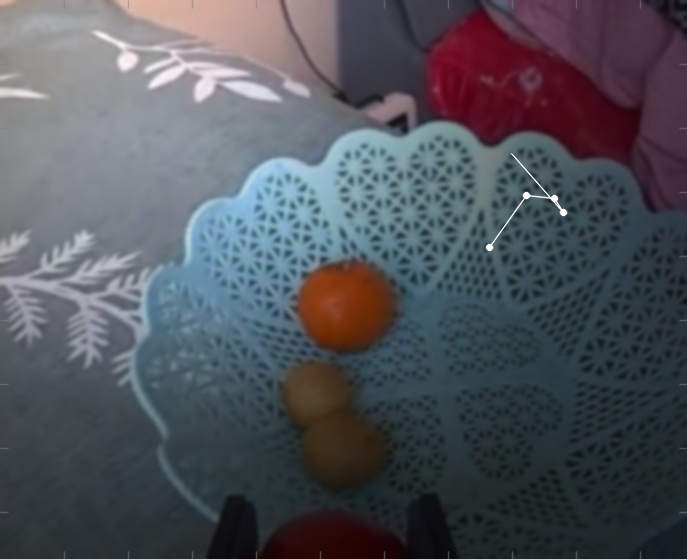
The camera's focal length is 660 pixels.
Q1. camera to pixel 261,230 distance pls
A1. 28.6 centimetres

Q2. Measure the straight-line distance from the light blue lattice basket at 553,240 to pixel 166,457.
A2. 19.2 centimetres

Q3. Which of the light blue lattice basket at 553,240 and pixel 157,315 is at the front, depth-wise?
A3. pixel 157,315

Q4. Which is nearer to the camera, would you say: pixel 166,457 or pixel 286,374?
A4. pixel 166,457

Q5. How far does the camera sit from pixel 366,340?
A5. 26.1 centimetres

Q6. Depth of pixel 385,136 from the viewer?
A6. 29.9 centimetres

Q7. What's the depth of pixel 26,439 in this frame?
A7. 24.2 centimetres

